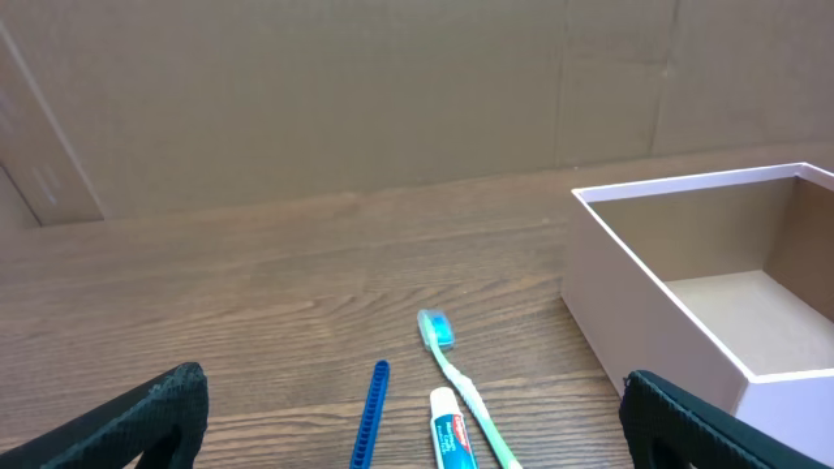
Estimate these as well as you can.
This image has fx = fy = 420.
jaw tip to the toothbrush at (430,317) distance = 9.8 inches.
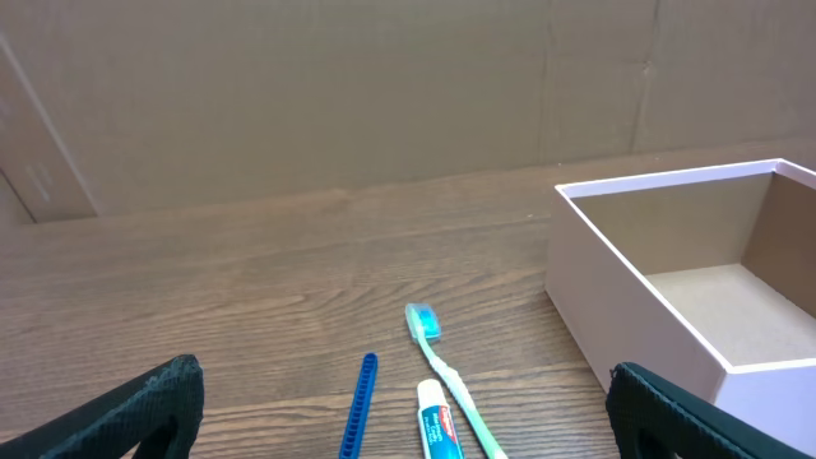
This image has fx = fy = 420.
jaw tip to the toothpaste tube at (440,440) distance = 6.5 inches.
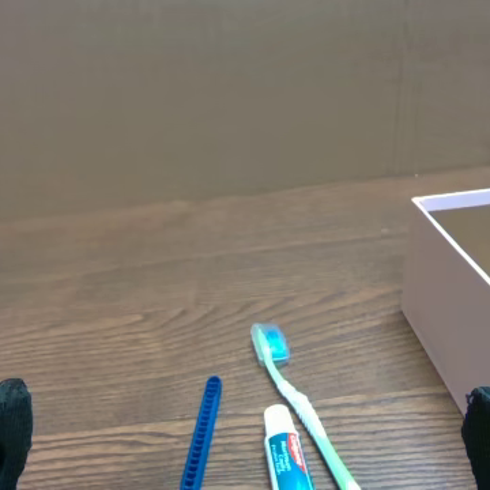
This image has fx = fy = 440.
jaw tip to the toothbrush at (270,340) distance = 9.6 inches.
